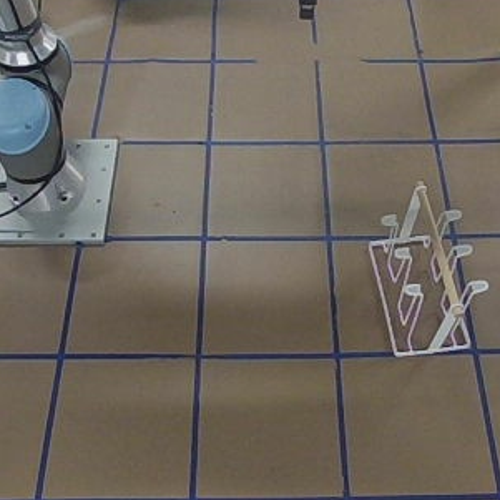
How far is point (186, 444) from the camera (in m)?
0.985
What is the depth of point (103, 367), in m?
1.052
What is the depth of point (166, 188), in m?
1.238
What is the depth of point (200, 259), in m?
1.155
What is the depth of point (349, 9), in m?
1.506
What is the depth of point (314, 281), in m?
1.131
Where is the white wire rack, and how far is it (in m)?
(426, 296), 1.110 m
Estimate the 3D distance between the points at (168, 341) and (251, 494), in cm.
29.5
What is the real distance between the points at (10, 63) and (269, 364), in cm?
68.7
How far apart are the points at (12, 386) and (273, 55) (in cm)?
91.2
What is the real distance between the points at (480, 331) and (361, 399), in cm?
25.1
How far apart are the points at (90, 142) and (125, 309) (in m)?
0.398
